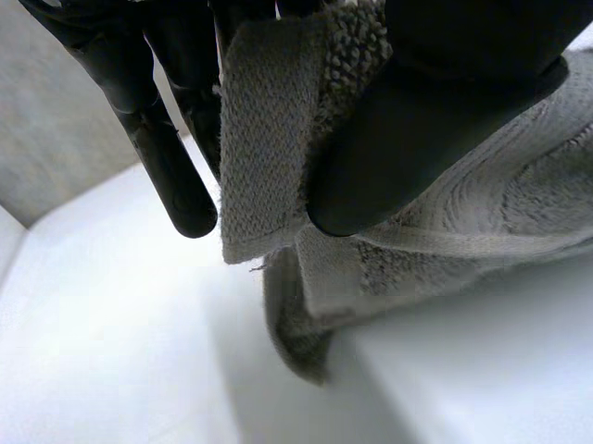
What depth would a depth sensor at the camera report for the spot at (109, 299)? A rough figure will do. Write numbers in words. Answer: thirty-eight centimetres
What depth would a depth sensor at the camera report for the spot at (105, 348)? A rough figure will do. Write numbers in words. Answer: thirty-two centimetres
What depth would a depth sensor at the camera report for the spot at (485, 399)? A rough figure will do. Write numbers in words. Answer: twenty centimetres
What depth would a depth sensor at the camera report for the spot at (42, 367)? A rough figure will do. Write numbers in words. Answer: thirty-three centimetres
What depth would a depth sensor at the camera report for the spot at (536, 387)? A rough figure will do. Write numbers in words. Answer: twenty centimetres
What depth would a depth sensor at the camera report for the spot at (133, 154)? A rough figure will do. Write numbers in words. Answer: sixty-five centimetres
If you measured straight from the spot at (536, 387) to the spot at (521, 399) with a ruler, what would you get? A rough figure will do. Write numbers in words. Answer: one centimetre
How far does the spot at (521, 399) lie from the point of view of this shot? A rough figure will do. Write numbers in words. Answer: nineteen centimetres
